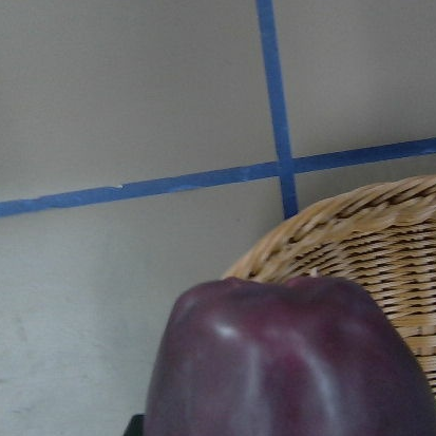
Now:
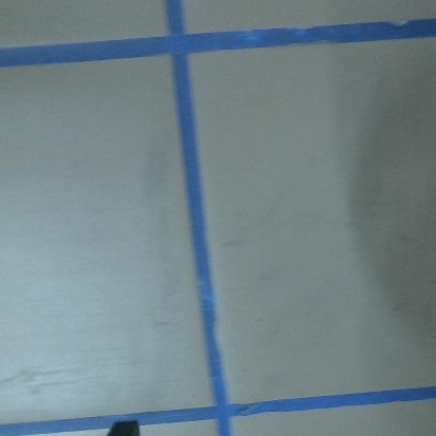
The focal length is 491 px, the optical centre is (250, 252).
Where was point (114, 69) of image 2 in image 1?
out of view
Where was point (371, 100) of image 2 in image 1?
[105, 252]
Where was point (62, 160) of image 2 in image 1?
out of view
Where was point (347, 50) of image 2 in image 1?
[75, 213]
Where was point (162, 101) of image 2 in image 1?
out of view
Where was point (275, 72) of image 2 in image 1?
[13, 237]
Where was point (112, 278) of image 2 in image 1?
out of view
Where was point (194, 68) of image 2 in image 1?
out of view
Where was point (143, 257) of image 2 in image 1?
out of view
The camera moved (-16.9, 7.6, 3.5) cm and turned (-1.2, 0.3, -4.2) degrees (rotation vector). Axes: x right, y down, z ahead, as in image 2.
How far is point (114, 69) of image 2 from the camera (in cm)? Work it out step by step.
In image 1: out of view, so can't triangulate
Depth ≈ 27.9 cm
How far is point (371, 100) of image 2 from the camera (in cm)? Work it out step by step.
In image 1: (105, 252)
Lens distortion: small
Corrected for the turn = (105, 252) rotated by (1.2, -0.3, 4.2) degrees = (103, 231)
Parallax in x = 103 - 371 = -268 px
Pixels from centre = 103 - 250 = -147 px
Depth = (focal length * move right - pixels from centre * move ahead) / parallax = (491 * (-16.9) - (-147) * 3.5) / (-268) = (-8297.9 - (-514.5)) / (-268) = -7783.4 / (-268) = 29.0 cm
